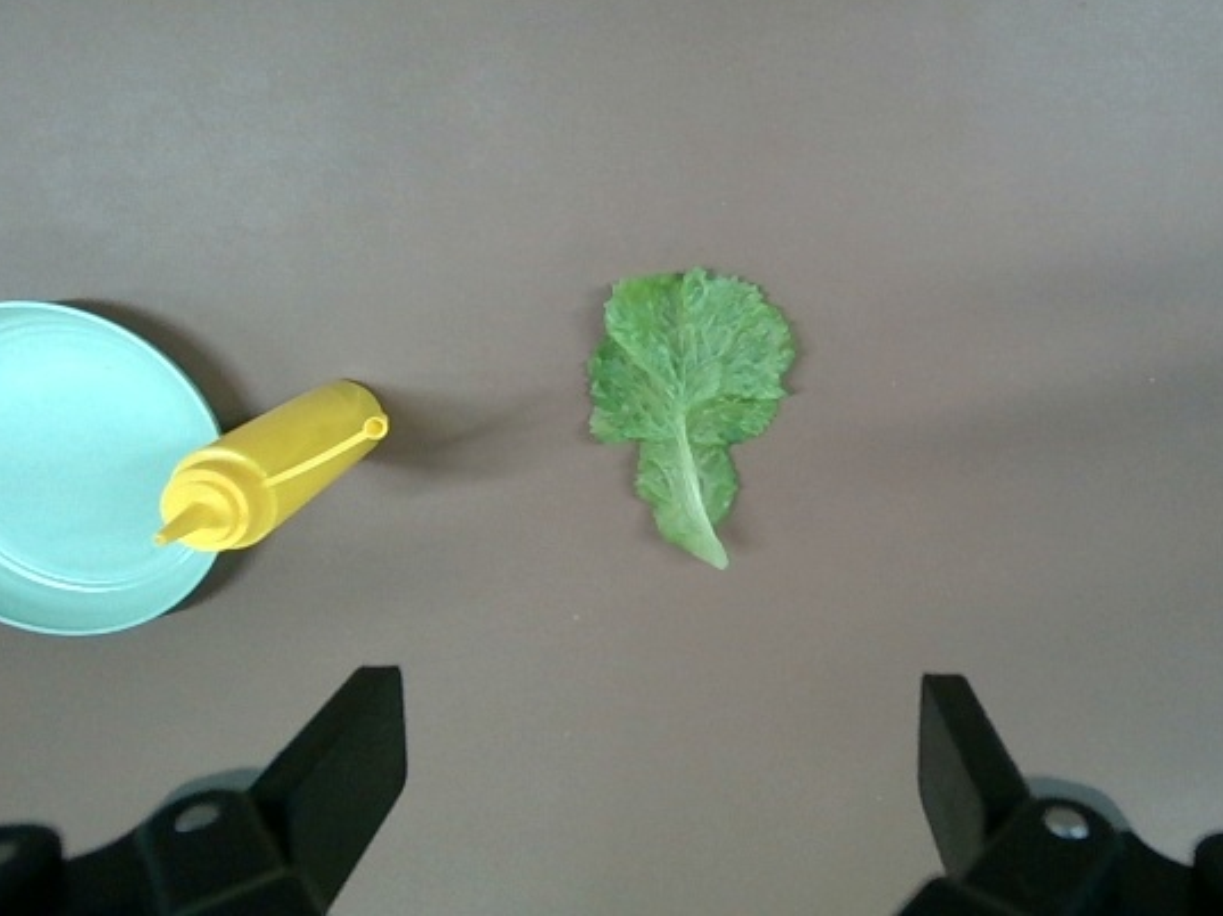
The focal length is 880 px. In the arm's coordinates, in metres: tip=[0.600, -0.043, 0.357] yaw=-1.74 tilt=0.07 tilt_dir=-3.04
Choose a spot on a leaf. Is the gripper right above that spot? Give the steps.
Leaf: at (693, 356)
Where the gripper would land: (691, 368)
Offset right in the picture ≈ 0.001 m
Offset up in the picture ≈ 0.006 m
Picture right, in the arm's axes = (cos(yaw), sin(yaw)) = (cos(-1.74), sin(-1.74)) = (-0.168, -0.986)
Picture up, in the arm's axes = (-sin(yaw), cos(yaw)) = (0.986, -0.168)
Move = offset right * picture right + offset up * picture up = 0.001 * (-0.168, -0.986) + 0.006 * (0.986, -0.168) = (0.006, -0.002) m
Target = tip + move = (0.600, -0.043) + (0.006, -0.002) = (0.606, -0.045) m
Distance to move = sqrt(0.006^2 + (-0.002)^2) = 0.006 m
Lined up (within 0.02 m)? 0.006 < 0.02, so yes
